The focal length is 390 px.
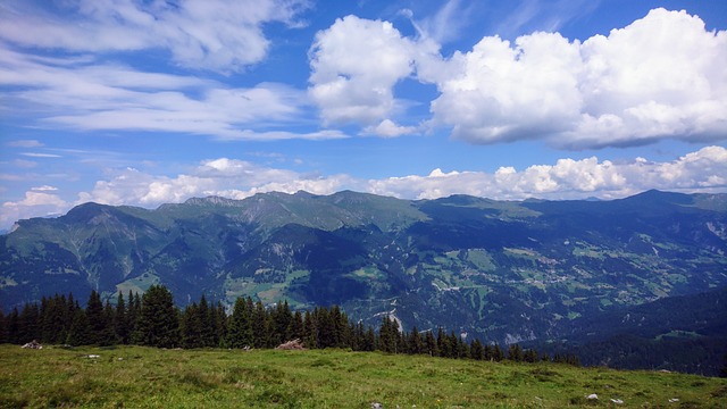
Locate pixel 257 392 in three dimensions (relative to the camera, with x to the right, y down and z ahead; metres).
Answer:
(-6.18, 10.94, 22.58)

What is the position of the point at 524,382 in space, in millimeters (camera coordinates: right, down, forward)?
(16423, 18164, 39625)

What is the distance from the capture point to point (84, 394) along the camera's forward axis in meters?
18.7

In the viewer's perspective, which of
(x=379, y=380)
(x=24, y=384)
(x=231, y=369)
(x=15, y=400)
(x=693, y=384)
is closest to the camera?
(x=15, y=400)

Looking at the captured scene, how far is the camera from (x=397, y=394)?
84.7 ft

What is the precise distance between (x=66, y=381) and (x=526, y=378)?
40081 millimetres

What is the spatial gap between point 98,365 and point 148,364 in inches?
168

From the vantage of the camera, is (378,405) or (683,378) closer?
(378,405)

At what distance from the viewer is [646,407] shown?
28141 millimetres

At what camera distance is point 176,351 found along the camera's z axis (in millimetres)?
58875

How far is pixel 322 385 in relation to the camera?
28.4m

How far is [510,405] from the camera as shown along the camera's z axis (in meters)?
25.7

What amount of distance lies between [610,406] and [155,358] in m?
43.4

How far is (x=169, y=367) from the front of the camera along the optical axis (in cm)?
3145

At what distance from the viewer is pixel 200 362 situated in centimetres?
3956

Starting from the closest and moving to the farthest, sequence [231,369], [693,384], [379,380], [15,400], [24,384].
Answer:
[15,400]
[24,384]
[231,369]
[379,380]
[693,384]

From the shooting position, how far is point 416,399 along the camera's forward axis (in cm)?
2470

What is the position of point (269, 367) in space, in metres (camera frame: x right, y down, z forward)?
(-8.83, 15.35, 36.53)

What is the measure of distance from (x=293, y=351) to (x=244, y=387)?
3595 cm

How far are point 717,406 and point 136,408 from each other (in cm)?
3838

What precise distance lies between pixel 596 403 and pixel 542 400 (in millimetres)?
4023

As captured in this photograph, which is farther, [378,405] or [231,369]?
[231,369]
